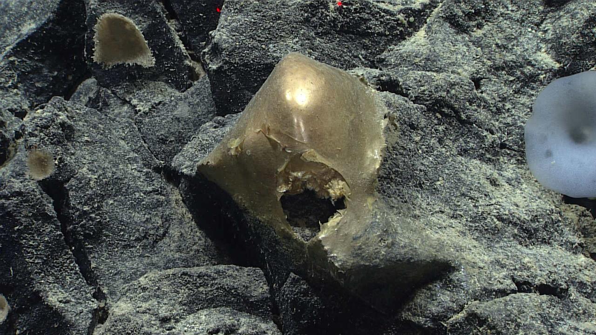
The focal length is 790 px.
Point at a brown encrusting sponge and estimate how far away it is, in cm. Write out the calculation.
Pixel: (119, 42)
Edge pixels: (95, 24), (152, 65)
Apparent size = √((152 - 95)² + (65 - 24)²) = 70 px
Real size ≈ 5.7 cm
Depth = focal length × real size / apparent size = 790 × 5.7 / 70 = 64.3 cm
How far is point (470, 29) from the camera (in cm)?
57.1
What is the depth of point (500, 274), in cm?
47.5
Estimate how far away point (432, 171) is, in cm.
50.3
